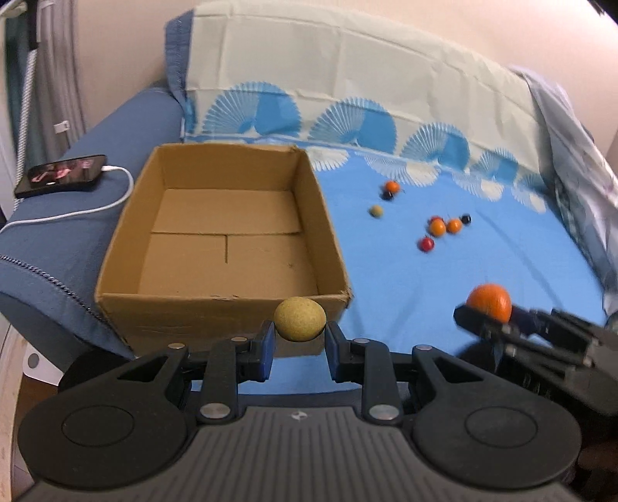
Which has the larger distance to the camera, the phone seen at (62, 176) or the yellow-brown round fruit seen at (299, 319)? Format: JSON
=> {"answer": "phone"}
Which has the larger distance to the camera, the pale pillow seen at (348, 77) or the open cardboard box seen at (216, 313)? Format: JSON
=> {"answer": "pale pillow"}
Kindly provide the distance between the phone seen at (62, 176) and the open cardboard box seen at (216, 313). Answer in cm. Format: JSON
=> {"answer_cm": 31.5}
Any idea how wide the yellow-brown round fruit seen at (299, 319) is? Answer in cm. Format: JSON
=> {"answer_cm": 2.8}
